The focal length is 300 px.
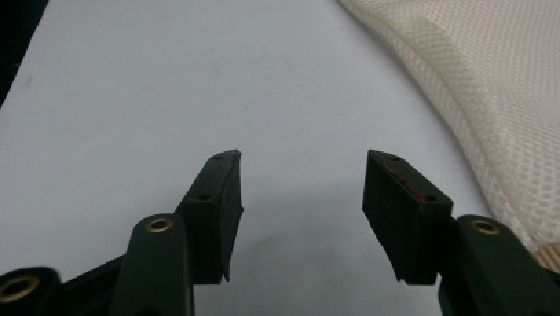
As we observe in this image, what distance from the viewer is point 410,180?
0.082m

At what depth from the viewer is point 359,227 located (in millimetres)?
128

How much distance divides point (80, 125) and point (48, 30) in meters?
0.106

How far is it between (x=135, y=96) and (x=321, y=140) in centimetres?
11.0

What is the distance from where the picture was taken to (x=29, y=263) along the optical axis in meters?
0.115

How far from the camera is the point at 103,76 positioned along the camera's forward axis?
0.596 feet

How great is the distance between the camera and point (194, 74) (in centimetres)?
18.6

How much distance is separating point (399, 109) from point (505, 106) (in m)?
0.055

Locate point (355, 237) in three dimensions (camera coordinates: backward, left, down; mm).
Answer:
(-126, -32, 33)

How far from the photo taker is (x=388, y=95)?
182mm

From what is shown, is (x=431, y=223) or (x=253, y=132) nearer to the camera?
(x=431, y=223)

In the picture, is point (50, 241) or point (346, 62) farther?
point (346, 62)

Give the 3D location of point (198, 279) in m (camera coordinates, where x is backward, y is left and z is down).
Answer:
(-0.074, 0.020, 0.030)

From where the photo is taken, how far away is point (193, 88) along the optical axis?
0.178 m

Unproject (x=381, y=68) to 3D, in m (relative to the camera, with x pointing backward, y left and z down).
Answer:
(-0.199, -0.068, -0.060)

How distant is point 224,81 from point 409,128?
0.111 m

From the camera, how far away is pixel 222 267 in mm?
74

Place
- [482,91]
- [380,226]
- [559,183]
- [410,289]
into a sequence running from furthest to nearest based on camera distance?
[482,91]
[559,183]
[410,289]
[380,226]

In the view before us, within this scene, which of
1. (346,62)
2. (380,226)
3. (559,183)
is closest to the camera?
(380,226)

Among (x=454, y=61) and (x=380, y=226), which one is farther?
(x=454, y=61)

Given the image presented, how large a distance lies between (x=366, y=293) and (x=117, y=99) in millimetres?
162

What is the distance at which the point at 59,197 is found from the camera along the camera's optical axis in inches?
5.18

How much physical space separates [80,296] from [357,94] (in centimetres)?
16.4
